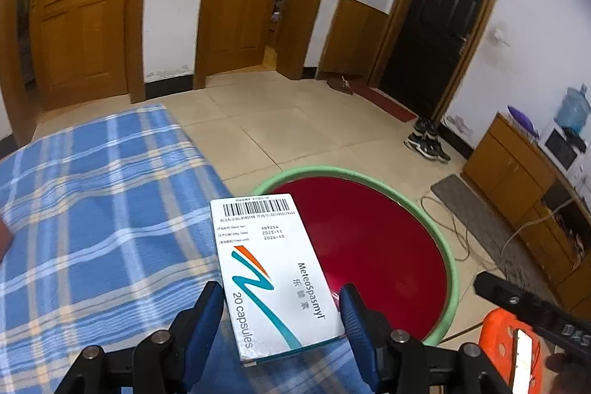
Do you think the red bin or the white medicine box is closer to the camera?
the white medicine box
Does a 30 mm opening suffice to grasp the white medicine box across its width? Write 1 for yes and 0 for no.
0
